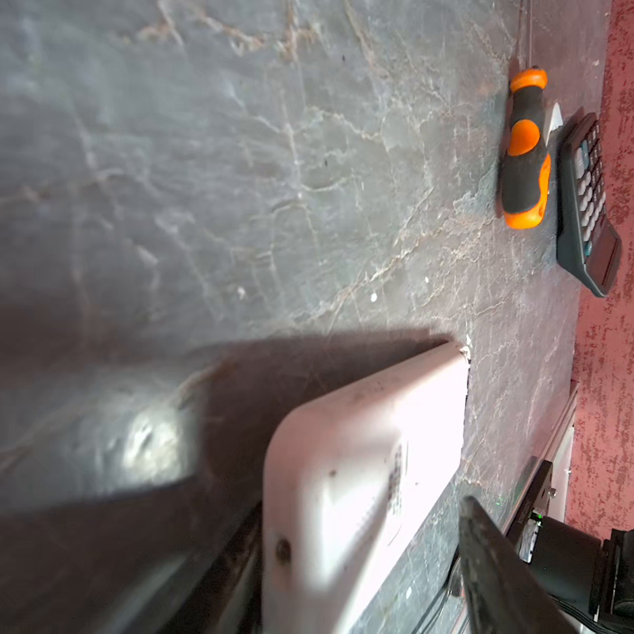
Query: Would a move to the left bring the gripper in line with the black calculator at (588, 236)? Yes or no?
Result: no
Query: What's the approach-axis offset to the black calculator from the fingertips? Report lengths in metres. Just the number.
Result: 0.266
